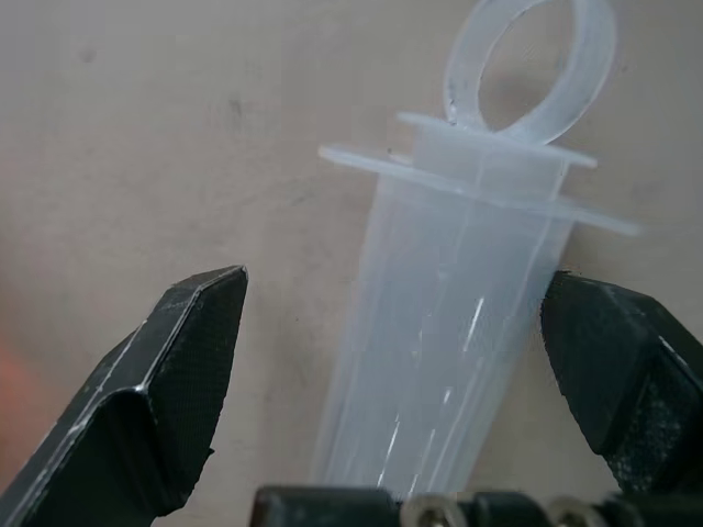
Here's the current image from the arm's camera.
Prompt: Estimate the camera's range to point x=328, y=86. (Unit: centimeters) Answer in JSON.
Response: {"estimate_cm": 11.3}

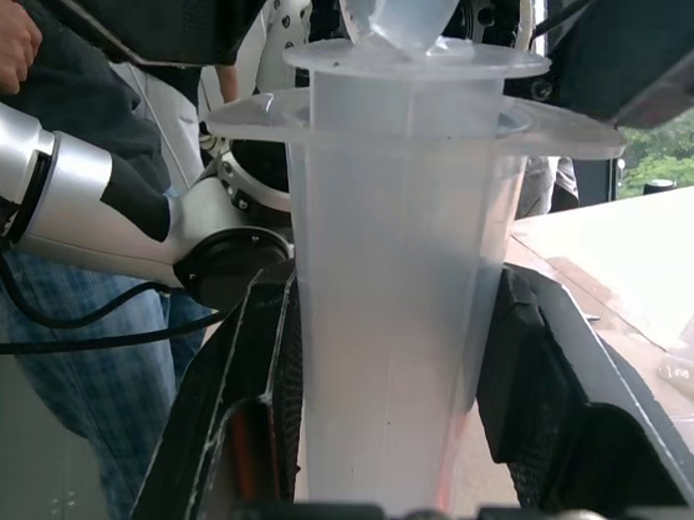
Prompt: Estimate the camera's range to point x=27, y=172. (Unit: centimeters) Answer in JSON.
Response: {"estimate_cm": 21.8}

